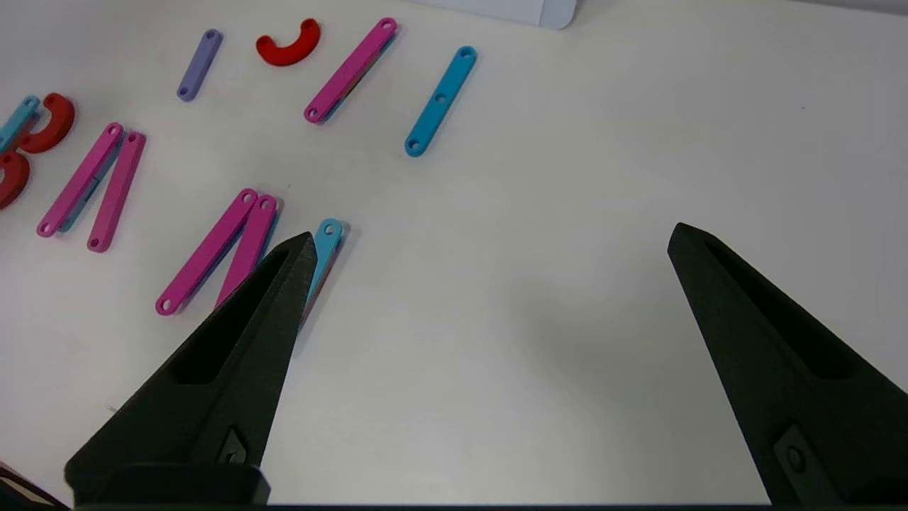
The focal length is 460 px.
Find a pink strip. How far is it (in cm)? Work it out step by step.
Position in the image: (133, 144)
Edges: (95, 252), (137, 133)
Span in pixels = √((137 - 95)² + (252 - 133)²) = 126 px
Physical span ≈ 12.7 cm
Depth = focal length × physical span / span in pixels = 460 × 12.7 / 126 = 46.4 cm
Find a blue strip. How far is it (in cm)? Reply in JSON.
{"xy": [436, 108], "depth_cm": 40.4}
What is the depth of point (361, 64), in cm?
43.1
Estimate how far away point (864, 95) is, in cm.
34.9
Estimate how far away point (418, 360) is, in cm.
34.2
